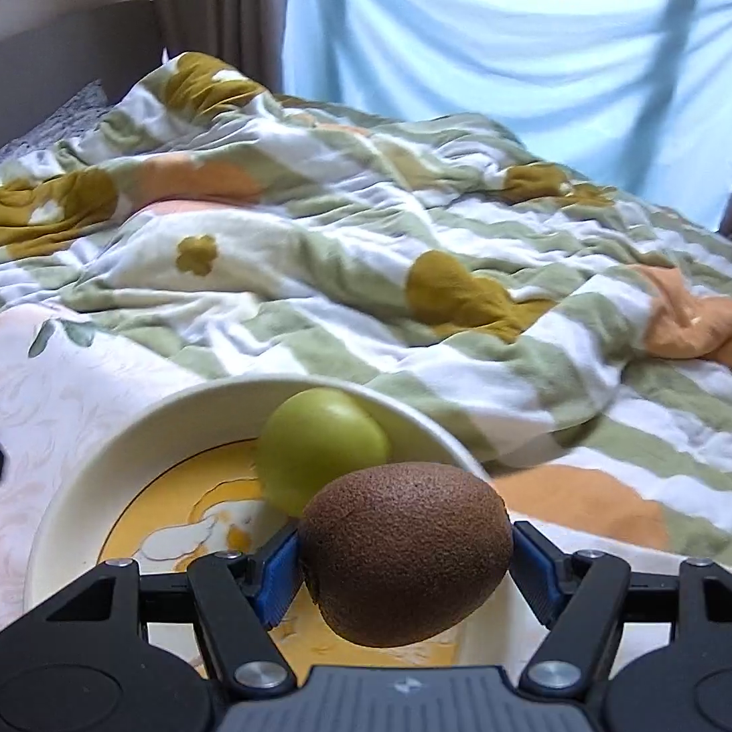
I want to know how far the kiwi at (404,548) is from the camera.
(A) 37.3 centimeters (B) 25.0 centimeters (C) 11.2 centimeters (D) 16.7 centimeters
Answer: C
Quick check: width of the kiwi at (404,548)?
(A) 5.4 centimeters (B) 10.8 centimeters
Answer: A
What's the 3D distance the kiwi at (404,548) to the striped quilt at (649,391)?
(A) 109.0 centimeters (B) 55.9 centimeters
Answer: B
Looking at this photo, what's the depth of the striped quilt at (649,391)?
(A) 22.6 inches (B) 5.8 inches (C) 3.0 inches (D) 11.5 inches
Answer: A
